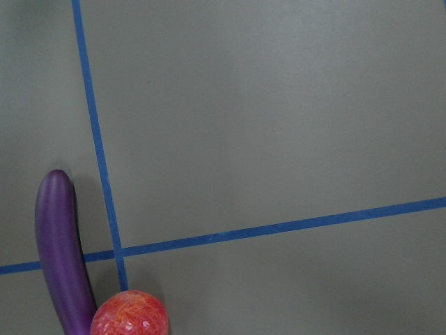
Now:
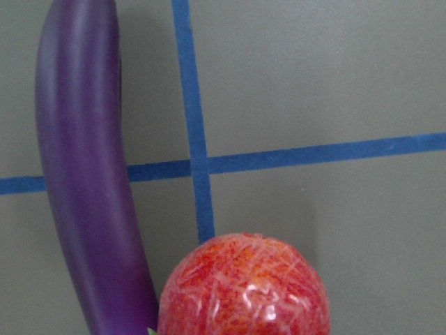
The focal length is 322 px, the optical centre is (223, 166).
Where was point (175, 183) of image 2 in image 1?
[107, 262]
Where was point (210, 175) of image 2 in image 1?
[124, 257]
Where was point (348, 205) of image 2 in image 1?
[192, 270]
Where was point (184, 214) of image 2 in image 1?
[112, 278]
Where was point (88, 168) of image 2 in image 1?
[59, 264]
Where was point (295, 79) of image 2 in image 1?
[161, 206]
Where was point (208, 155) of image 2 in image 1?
[122, 247]
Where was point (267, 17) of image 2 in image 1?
[146, 175]
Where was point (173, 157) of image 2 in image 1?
[105, 249]
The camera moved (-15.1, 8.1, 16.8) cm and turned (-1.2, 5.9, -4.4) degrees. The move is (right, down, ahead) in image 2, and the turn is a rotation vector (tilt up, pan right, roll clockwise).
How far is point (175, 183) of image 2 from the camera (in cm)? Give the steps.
Same point in image 1: (107, 262)
Lens distortion: small
With the camera's turn undone = (107, 262) rotated by (1.2, -5.9, 4.4) degrees = (62, 248)
Disparity in x = 62 - 175 = -113 px
Pixels from centre = 62 - 223 = -161 px
Depth = (focal length · move right - pixels from centre · move ahead) / disparity = (322 · (-15.1) - (-161) · 16.8) / (-113) = (-4862.2 - (-2704.8)) / (-113) = -2157.4 / (-113) = 19.1 cm
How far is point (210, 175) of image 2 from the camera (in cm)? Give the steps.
Same point in image 1: (124, 257)
Lens distortion: small
With the camera's turn undone = (124, 257) rotated by (1.2, -5.9, 4.4) degrees = (80, 244)
Disparity in x = 80 - 210 = -130 px
Pixels from centre = 80 - 223 = -143 px
Depth = (focal length · move right - pixels from centre · move ahead) / disparity = (322 · (-15.1) - (-143) · 16.8) / (-130) = (-4862.2 - (-2402.4)) / (-130) = -2459.8 / (-130) = 18.9 cm
